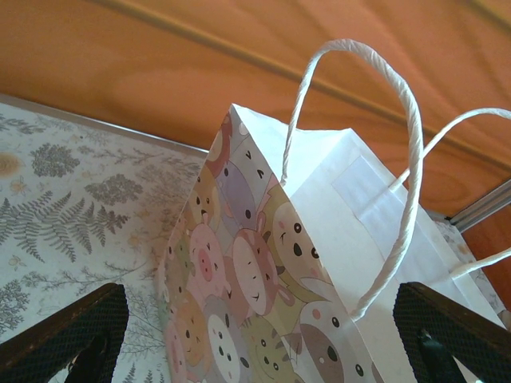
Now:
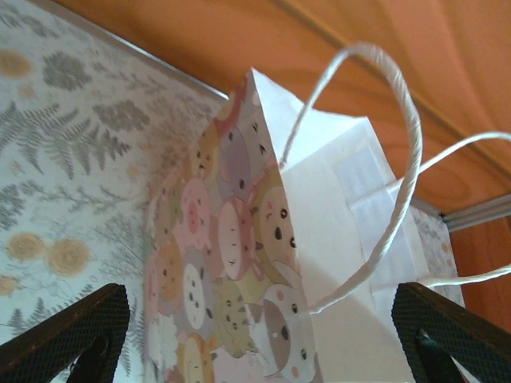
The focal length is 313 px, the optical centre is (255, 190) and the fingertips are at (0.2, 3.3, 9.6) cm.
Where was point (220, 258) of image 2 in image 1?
[243, 297]
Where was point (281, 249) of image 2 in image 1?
[304, 264]
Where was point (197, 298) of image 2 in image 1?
[228, 350]
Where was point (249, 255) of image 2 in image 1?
[273, 283]
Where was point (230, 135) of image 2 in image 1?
[225, 171]
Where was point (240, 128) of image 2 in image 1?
[234, 161]
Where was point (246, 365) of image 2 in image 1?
out of view
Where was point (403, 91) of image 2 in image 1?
[383, 63]
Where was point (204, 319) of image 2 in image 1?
[240, 371]
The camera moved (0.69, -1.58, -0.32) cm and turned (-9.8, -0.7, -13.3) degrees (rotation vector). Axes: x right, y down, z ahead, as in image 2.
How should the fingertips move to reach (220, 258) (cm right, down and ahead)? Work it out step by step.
Match in image 1: (243, 297)
Lens distortion: small
Without the rotation = (243, 297) rotated by (9.8, 0.7, 13.3) degrees = (230, 236)
Disparity in y = 236 - 258 = -22 px
Pixels from centre = 236 - 190 = 46 px
Depth = (focal length * move down - pixels from centre * move ahead) / disparity = (313 * (-1.58) - 46 * (-0.32)) / (-22) = (-494.54 - (-14.72)) / (-22) = -479.82 / (-22) = 21.8 cm
Right of the camera = (x - centre x) * depth / focal length = (220 - 255) * 21.8 / 313 = -2.4 cm
Down from the camera = (y - centre y) * depth / focal length = (258 - 190) * 21.8 / 313 = 4.7 cm
Offset = (right, down, depth) - fingertips = (-2.4, 4.7, 21.8) - (0.2, 3.3, 9.6) = (-2.6, 1.4, 12.2) cm
Would the fingertips close on that exact spot? no
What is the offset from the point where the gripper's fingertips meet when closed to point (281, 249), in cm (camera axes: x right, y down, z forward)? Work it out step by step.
Match in image 1: (304, 264)
Lens distortion: small
Without the rotation = (304, 264) rotated by (9.8, 0.7, 13.3) degrees = (295, 219)
Disparity in y = 219 - 249 = -30 px
Pixels from centre = 219 - 190 = 29 px
Depth = (focal length * move down - pixels from centre * move ahead) / disparity = (313 * (-1.58) - 29 * (-0.32)) / (-30) = (-494.54 - (-9.28)) / (-30) = -485.26 / (-30) = 16.2 cm
Right of the camera = (x - centre x) * depth / focal length = (281 - 255) * 16.2 / 313 = 1.3 cm
Down from the camera = (y - centre y) * depth / focal length = (249 - 190) * 16.2 / 313 = 3.1 cm
Offset = (right, down, depth) - fingertips = (1.3, 3.1, 16.2) - (0.2, 3.3, 9.6) = (1.1, -0.2, 6.6) cm
Would the fingertips close on that exact spot? no
